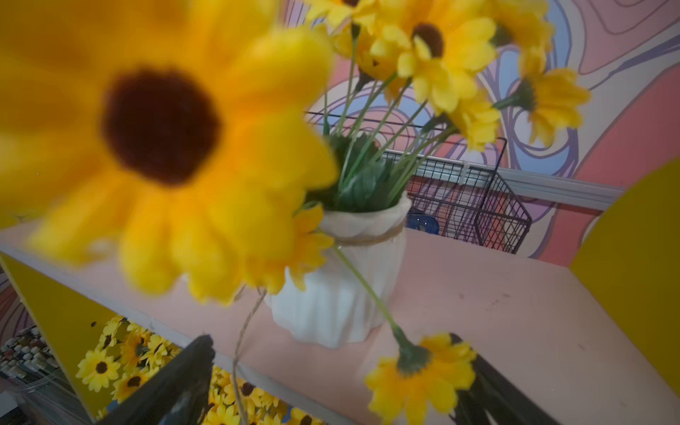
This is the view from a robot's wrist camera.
In camera coordinates, the point at x=579, y=376 has a depth of 13.7 centimetres.
Looking at the point at x=122, y=384 and the point at x=393, y=29, the camera sits closer to the point at x=393, y=29.
The direct distance between the point at x=579, y=376 and the point at x=122, y=384 works out to 39.4 centimetres.
The camera is separated from the point at x=578, y=314 by 18.0 centimetres.
Along the camera's viewing axis, the point at x=534, y=221 is 40.0 centimetres out.
The Euclidean distance from the point at x=578, y=314 to the point at x=534, y=221 measures 27.7 centimetres.
The camera is separated from the point at x=582, y=196 by 35.8 centimetres.
